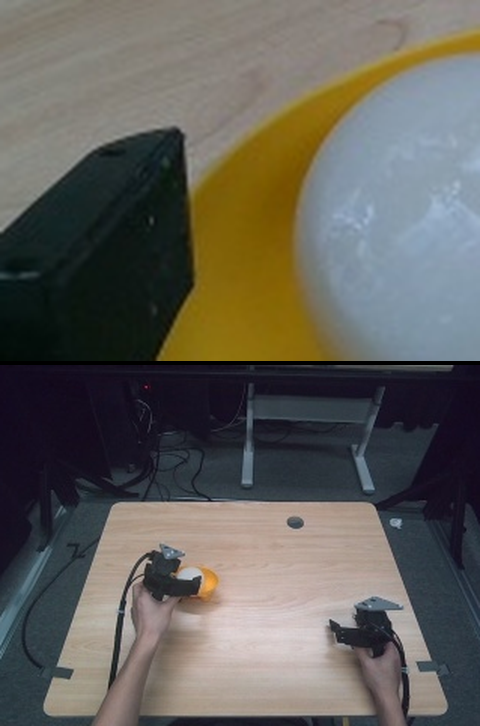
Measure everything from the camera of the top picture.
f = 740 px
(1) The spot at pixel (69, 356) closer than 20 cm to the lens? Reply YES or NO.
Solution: YES
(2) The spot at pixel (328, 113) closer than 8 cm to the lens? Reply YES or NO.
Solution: NO
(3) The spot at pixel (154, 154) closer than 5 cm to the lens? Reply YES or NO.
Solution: NO
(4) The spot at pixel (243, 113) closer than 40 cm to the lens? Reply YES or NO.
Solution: YES
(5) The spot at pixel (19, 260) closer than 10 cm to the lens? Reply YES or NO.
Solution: YES
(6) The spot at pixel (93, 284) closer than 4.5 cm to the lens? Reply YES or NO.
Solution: NO
